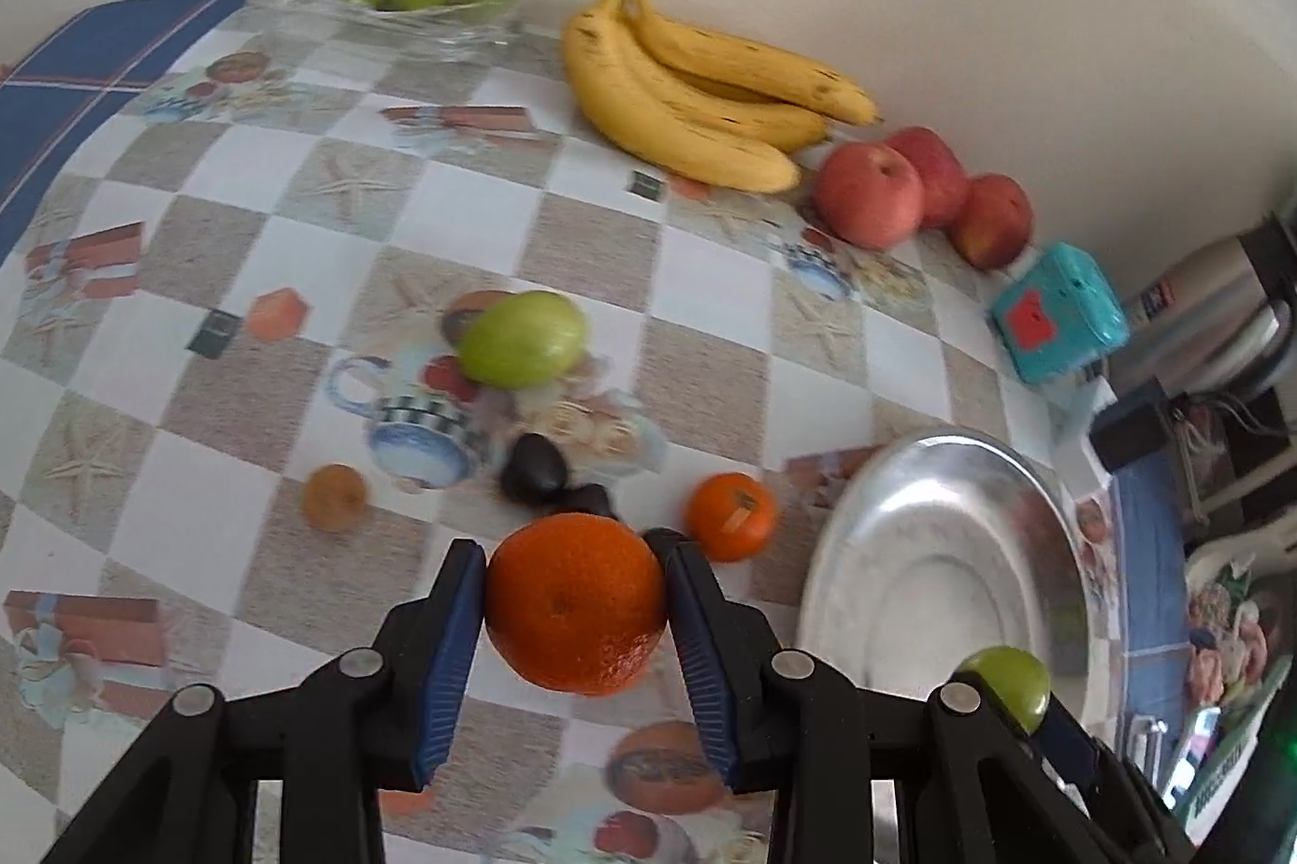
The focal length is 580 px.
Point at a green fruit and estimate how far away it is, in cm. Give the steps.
Position in the image: (520, 341)
Opposite edges: (458, 356), (586, 324)
Apparent size = sqrt((586 - 458)^2 + (356 - 324)^2) = 132 px
True size: about 5.3 cm
Distance from the camera = focal length * true size / apparent size = 580 * 5.3 / 132 = 23.3 cm
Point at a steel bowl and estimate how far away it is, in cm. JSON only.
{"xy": [945, 548], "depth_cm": 25.7}
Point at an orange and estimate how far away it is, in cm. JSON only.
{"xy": [577, 612], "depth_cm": 10.3}
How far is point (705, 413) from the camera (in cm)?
26.2
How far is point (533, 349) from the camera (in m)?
0.224
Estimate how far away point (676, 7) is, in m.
0.356
